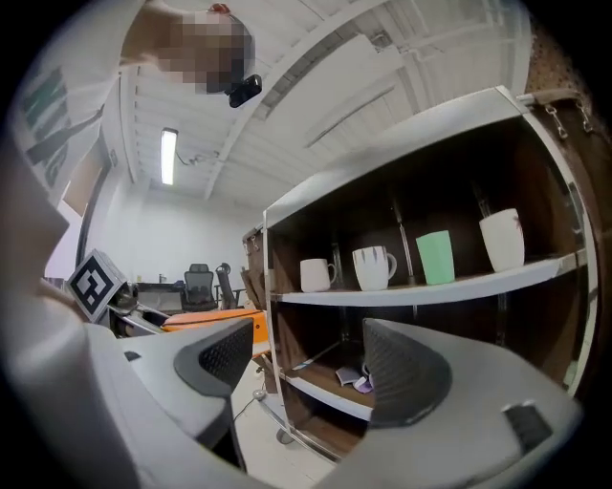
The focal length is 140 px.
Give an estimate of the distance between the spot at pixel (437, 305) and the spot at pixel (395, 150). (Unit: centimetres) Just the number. 57.8
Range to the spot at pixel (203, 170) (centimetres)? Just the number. 221.8
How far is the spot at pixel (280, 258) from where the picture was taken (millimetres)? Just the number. 531
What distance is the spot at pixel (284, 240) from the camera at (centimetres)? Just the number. 56.3
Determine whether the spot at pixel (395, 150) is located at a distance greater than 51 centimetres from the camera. Nope.
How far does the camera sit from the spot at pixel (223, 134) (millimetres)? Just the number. 1647
